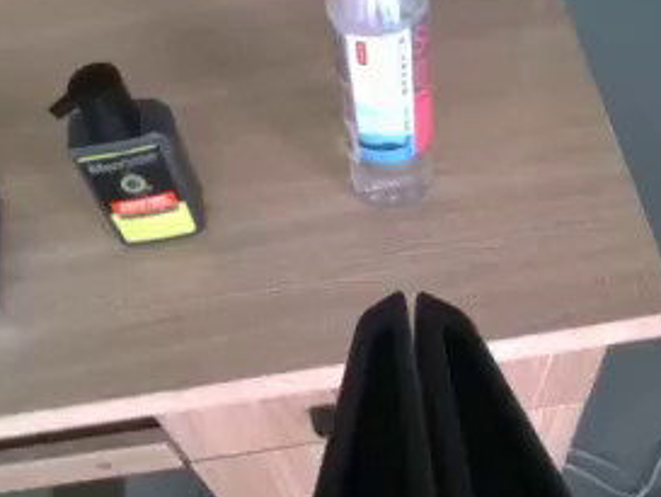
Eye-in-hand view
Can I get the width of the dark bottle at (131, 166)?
About 6.7 cm.
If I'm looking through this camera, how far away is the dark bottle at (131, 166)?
Around 48.8 cm.
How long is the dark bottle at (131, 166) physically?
I'd put the dark bottle at (131, 166) at 12.9 cm.
